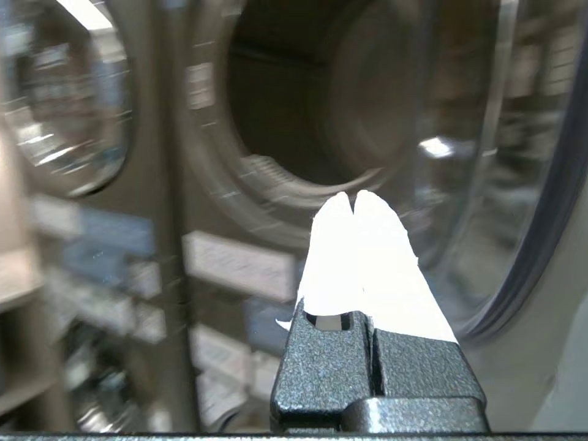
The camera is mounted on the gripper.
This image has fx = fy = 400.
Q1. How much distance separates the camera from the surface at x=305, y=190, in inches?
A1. 29.0 inches

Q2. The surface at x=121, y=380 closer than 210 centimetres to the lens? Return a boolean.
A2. True

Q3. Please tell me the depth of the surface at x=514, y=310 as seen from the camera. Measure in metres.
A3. 0.565 metres

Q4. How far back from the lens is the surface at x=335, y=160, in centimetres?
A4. 136.3 centimetres

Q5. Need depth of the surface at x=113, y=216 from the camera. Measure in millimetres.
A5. 1061 millimetres

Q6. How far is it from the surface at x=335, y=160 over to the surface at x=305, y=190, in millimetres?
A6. 655 millimetres

